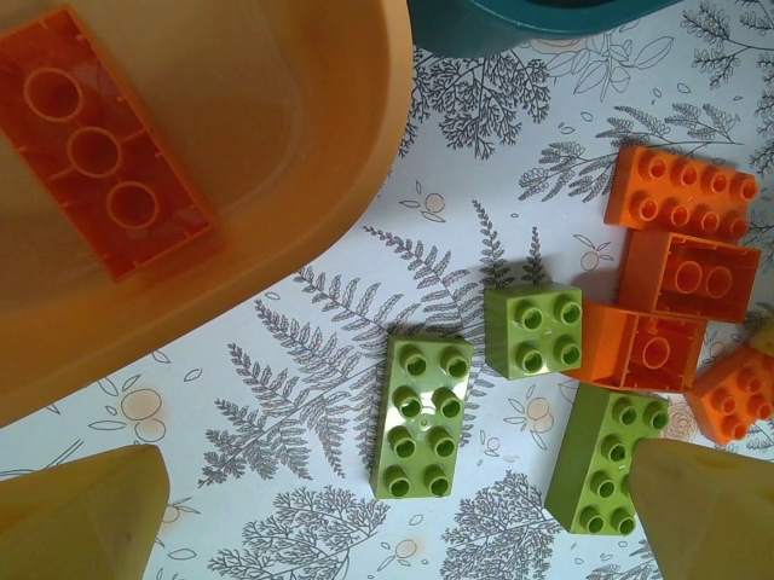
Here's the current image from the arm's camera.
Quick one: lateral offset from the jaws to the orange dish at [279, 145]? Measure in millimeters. Maybe 39 mm to the left.
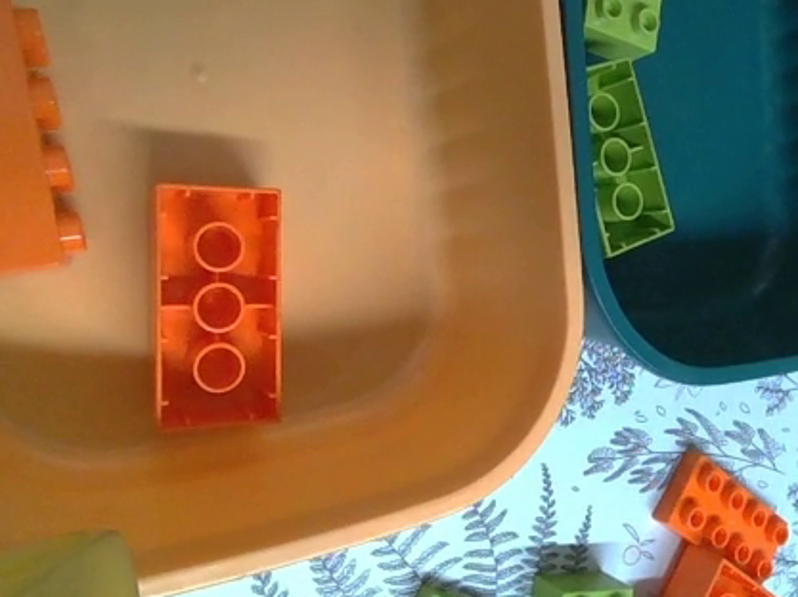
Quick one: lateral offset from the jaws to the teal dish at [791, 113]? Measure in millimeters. Maybe 127 mm to the right.
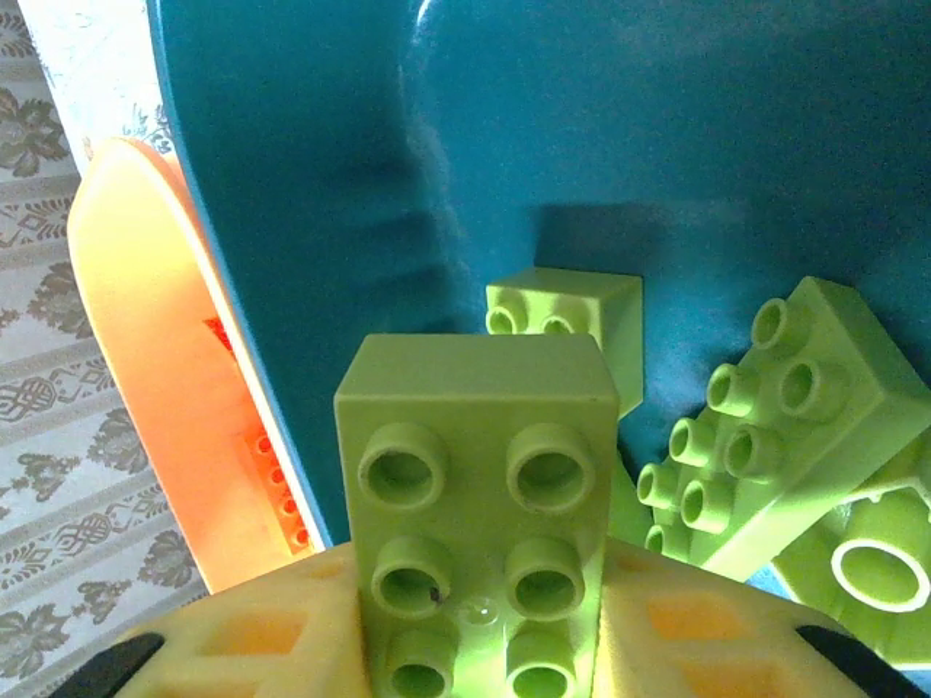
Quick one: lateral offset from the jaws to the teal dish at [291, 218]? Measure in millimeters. Maybe 44 mm to the left.
